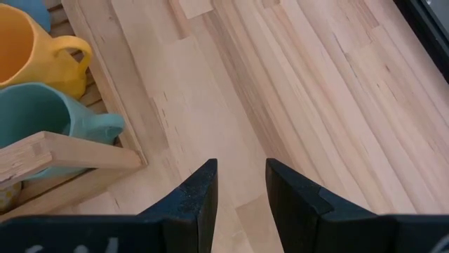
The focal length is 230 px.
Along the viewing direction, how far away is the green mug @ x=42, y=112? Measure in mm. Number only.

235

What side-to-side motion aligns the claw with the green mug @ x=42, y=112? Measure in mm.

left by 199

